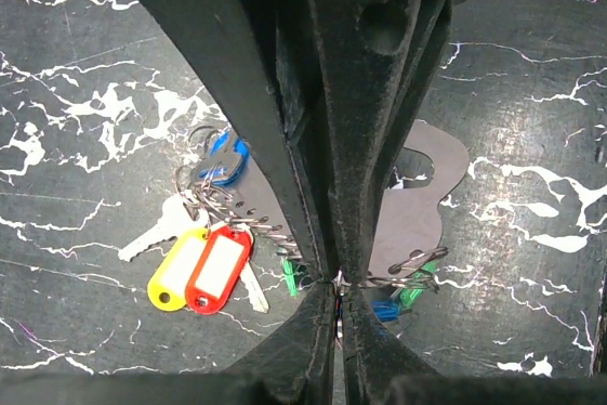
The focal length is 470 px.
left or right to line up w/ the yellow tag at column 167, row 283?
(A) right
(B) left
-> (B)
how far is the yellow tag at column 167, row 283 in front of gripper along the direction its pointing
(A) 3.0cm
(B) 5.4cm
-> (B)
